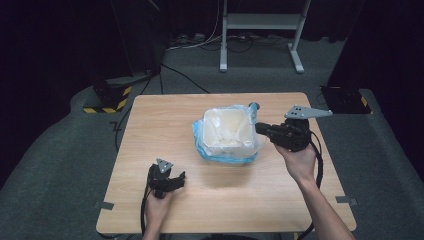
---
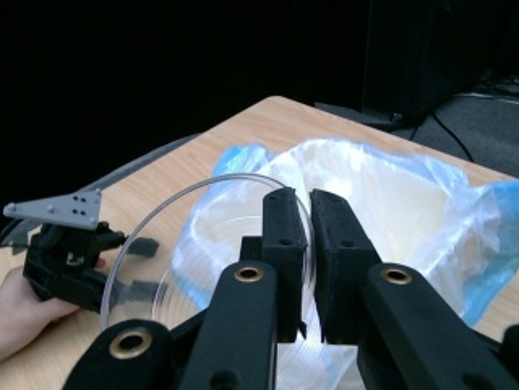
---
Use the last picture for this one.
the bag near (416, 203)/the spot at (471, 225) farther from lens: bag near (416, 203)
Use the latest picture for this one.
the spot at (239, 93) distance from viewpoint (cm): 139
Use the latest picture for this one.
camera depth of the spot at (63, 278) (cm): 33
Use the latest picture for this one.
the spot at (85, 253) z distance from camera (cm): 38
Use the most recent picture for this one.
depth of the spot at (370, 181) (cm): 30
